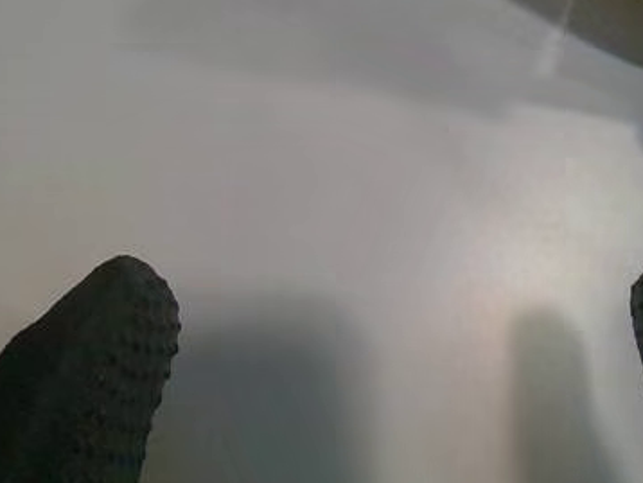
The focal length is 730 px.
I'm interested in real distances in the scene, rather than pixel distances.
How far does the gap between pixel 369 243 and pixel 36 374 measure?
77 mm

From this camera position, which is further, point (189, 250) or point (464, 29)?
point (464, 29)

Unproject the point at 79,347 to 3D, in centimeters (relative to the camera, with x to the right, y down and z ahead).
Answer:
(-2.4, 1.1, 7.3)

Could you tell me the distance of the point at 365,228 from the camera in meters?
0.137

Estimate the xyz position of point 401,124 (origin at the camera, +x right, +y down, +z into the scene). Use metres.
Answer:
(0.017, -0.025, 0.154)

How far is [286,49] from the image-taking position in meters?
0.161

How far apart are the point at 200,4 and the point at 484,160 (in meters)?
0.072

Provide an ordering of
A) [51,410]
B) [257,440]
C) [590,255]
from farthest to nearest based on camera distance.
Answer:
[590,255] → [257,440] → [51,410]

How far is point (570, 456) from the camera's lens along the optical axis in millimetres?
119

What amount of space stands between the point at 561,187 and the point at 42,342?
113 mm

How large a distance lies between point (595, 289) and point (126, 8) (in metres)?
0.114

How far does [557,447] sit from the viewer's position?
0.393ft

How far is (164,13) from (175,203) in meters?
0.052

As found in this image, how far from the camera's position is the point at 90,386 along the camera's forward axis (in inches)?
2.80

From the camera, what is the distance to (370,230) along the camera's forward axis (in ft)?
0.450

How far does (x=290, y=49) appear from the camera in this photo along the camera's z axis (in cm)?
16.1

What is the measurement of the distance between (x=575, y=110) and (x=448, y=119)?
0.033m

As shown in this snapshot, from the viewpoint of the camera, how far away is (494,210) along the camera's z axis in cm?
14.6

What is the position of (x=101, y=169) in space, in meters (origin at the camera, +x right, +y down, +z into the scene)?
(-0.040, -0.013, 0.134)

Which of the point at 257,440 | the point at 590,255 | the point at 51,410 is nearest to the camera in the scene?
the point at 51,410

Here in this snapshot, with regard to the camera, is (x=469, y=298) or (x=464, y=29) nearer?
(x=469, y=298)

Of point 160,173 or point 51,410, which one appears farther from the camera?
point 160,173

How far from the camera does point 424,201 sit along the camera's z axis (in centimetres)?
14.4
